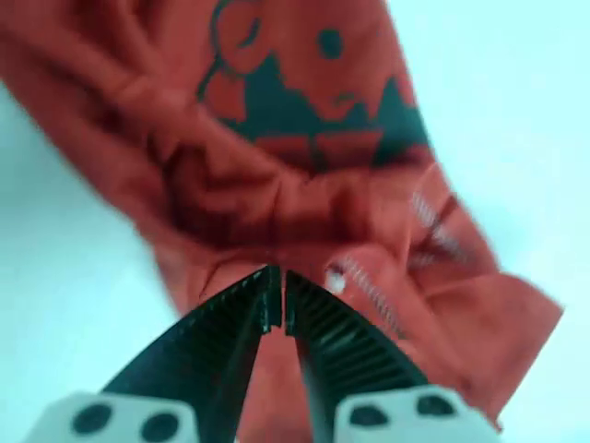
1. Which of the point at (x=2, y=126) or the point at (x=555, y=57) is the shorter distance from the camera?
point at (x=2, y=126)
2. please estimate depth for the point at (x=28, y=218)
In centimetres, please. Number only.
15.0
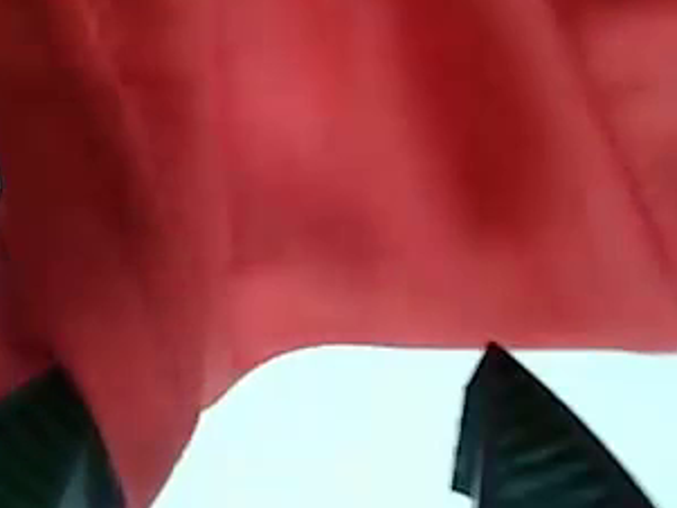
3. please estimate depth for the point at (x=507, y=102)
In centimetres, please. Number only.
14.3
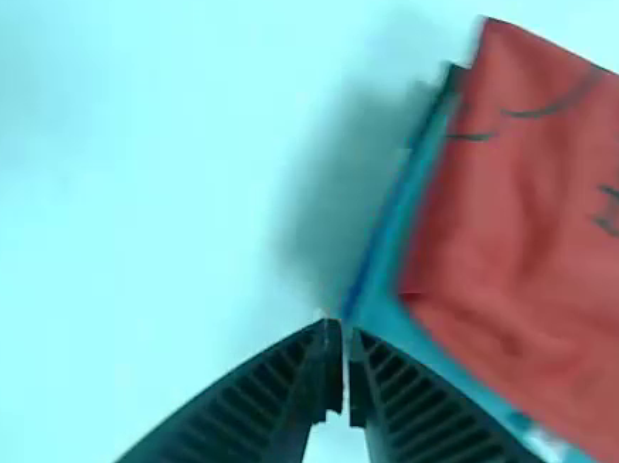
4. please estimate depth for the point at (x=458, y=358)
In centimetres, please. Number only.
23.1
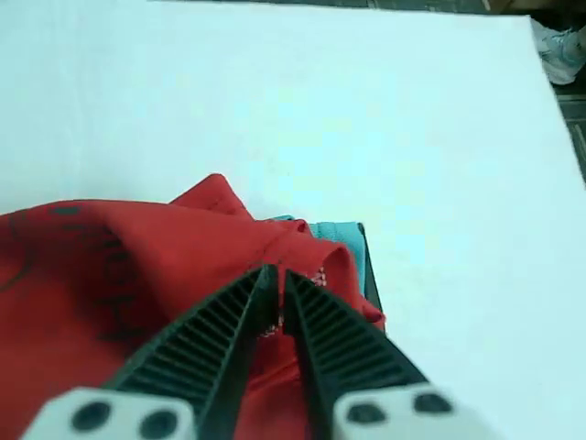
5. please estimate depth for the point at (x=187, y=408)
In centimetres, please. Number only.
7.3
